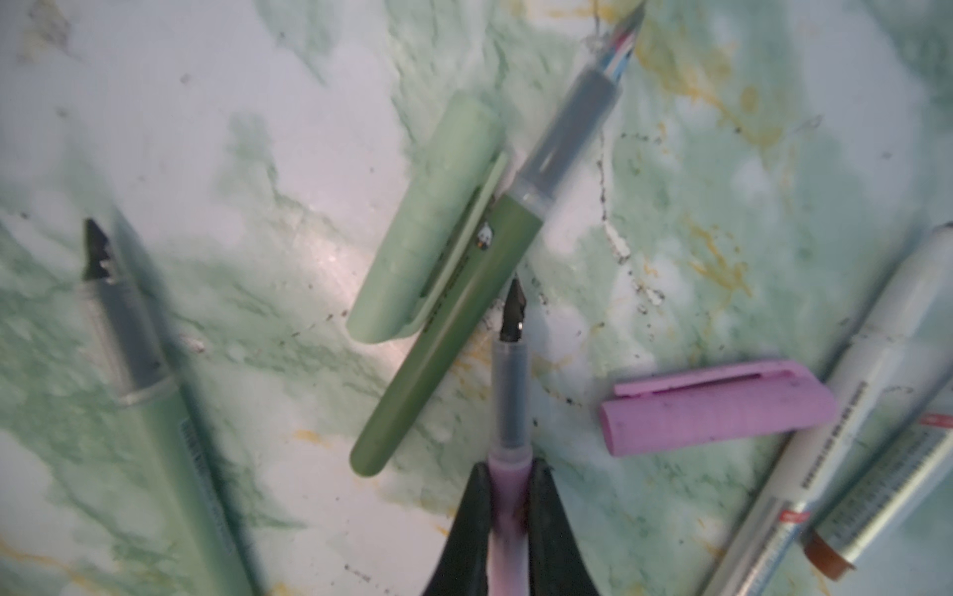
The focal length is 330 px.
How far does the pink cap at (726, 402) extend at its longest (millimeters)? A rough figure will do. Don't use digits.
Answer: Fifty-seven millimetres.
